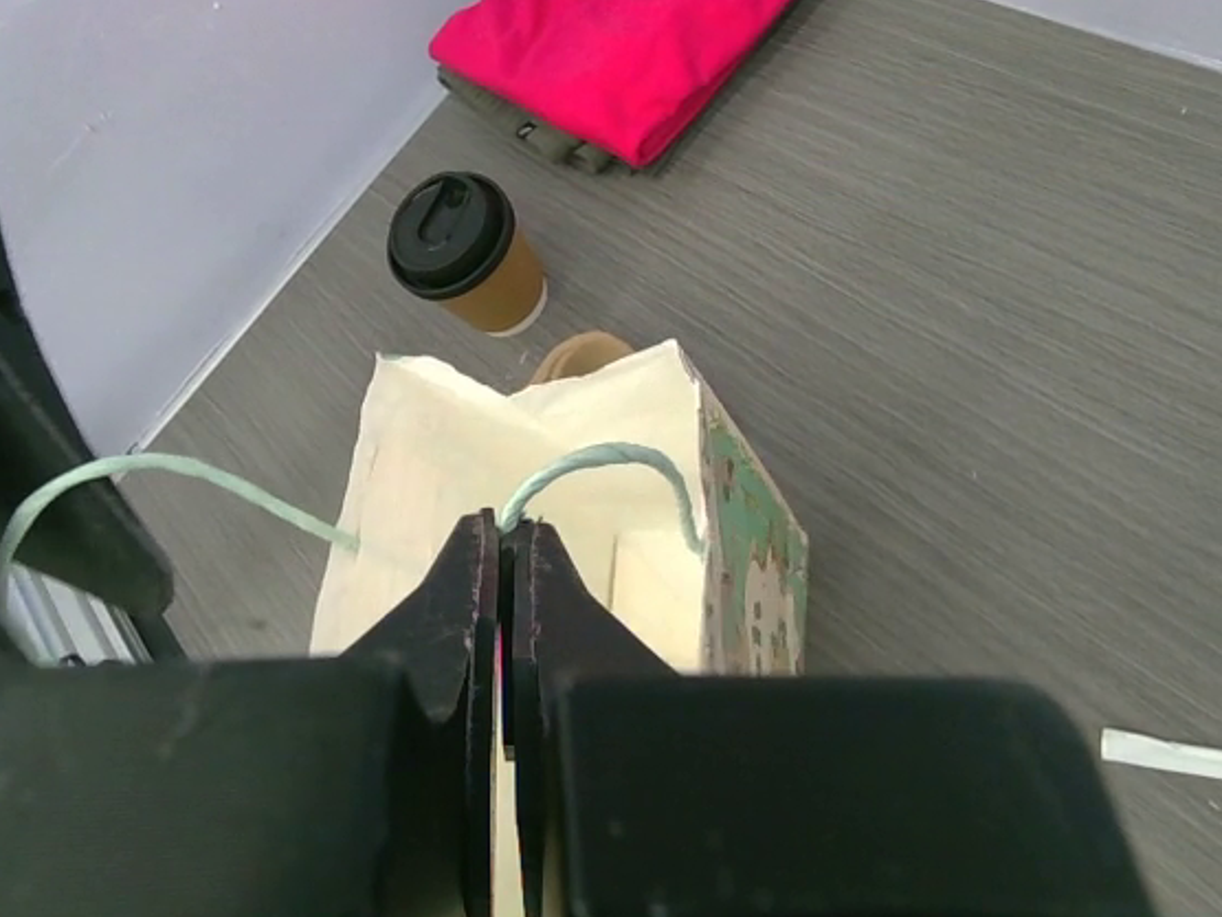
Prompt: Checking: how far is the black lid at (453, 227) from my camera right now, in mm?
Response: 531 millimetres

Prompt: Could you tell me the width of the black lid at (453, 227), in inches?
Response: 3.3 inches

